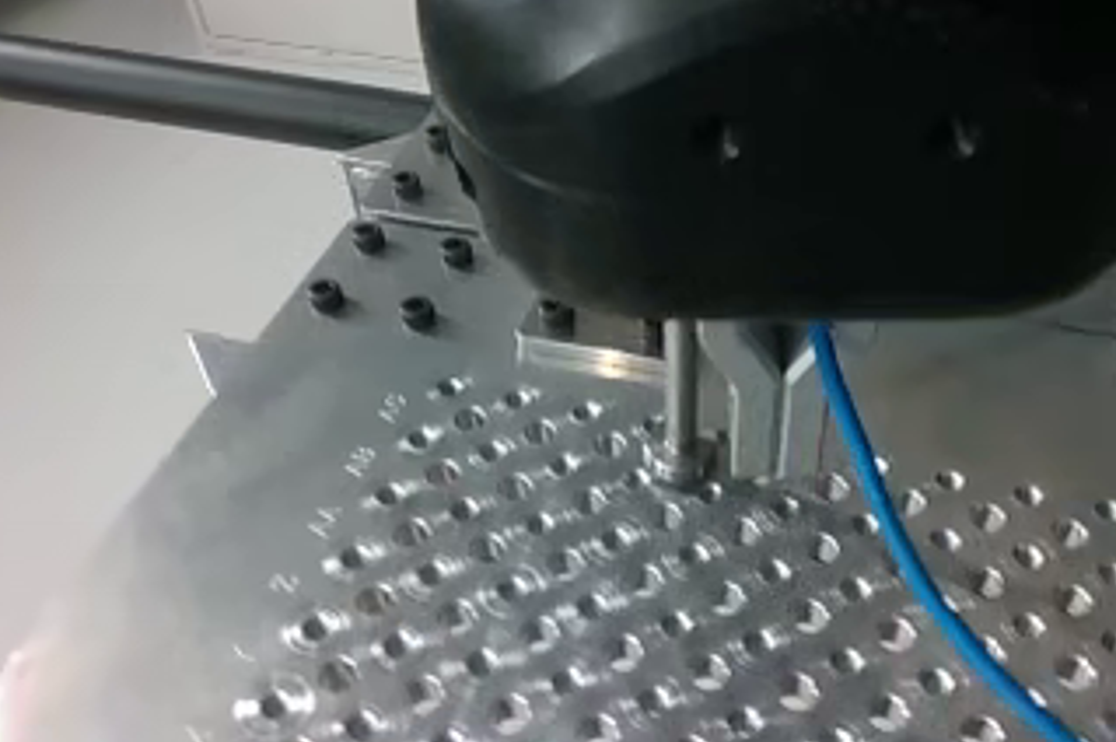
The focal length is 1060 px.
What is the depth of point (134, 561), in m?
0.258
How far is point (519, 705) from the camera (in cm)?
23.3
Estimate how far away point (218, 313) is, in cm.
135.0
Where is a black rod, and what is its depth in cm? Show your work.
Location: (264, 106)
Edges: (178, 124), (186, 61)
Size in pixels = sqrt((186 - 178)**2 + (124 - 61)**2) = 64 px
Real size ~ 2.8 cm
Depth = focal length * real size / size in pixels = 1060 * 2.8 / 64 = 46.4 cm
